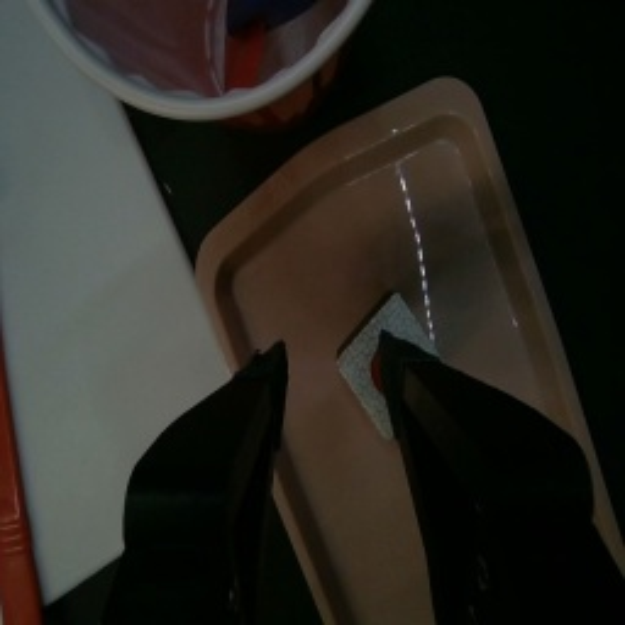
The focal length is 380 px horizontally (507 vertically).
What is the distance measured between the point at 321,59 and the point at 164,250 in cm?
13.6

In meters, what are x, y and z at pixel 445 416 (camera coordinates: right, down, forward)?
(0.031, 0.018, 0.089)

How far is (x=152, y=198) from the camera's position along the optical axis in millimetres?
193

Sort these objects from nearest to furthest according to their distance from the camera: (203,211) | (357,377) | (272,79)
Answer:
(272,79), (357,377), (203,211)

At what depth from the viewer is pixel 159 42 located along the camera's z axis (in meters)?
0.126

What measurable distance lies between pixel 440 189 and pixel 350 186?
4.3cm

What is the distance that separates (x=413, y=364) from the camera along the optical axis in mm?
113

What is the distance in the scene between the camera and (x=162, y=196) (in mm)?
193

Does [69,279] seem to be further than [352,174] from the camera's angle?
Yes

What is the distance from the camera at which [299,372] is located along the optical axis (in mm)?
194

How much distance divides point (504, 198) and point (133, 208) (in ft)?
0.587

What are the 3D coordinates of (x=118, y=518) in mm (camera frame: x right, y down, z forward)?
(-109, 85, 211)

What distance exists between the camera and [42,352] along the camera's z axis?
0.675 ft

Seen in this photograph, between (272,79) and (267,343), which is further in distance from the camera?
(267,343)

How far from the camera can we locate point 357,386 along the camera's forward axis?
16.9 centimetres

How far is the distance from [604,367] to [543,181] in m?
0.073

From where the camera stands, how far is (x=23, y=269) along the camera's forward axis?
0.203 meters
